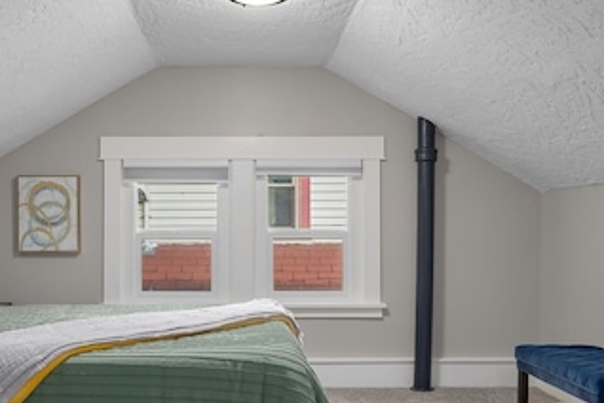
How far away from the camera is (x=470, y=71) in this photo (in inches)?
132

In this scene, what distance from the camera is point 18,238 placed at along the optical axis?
13.5 ft

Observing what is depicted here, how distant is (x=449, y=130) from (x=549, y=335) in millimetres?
1539

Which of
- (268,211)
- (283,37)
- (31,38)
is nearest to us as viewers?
(31,38)

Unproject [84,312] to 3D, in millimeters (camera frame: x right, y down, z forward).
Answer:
(-1193, 609, 3289)

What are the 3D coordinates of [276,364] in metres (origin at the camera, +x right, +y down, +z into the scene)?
(-0.09, 0.56, 2.10)

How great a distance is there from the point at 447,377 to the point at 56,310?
2.64 m

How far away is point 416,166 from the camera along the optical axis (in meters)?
4.40

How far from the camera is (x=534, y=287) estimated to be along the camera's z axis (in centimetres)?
447

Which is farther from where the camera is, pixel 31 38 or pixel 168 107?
pixel 168 107

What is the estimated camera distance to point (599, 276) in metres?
3.86

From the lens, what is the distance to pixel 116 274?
421cm

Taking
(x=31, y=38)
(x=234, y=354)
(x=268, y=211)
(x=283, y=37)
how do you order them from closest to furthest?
1. (x=234, y=354)
2. (x=31, y=38)
3. (x=283, y=37)
4. (x=268, y=211)

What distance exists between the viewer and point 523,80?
313cm

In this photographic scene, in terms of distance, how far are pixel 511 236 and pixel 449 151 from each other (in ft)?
2.41

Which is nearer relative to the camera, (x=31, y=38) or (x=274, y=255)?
(x=31, y=38)

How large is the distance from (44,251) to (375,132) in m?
2.42

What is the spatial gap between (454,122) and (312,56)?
3.29 feet

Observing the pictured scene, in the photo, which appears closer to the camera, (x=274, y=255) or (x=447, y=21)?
(x=447, y=21)

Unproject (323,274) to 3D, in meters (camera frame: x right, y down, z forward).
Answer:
(0.15, 0.53, 4.52)

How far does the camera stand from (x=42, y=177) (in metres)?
4.14

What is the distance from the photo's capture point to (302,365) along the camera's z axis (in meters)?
2.18

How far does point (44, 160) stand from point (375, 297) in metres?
2.47
